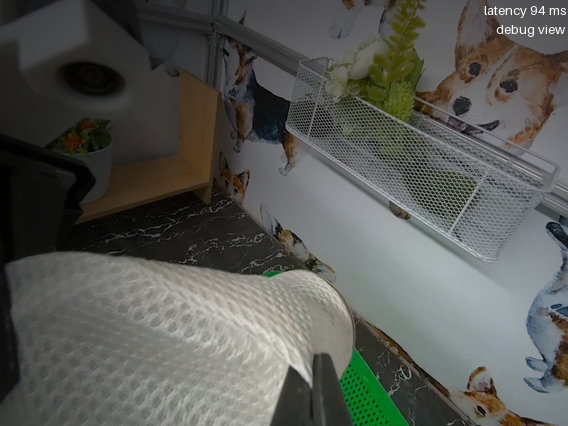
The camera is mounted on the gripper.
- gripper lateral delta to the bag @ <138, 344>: Left 6.0 centimetres.
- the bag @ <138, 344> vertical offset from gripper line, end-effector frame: Up 0.5 centimetres.
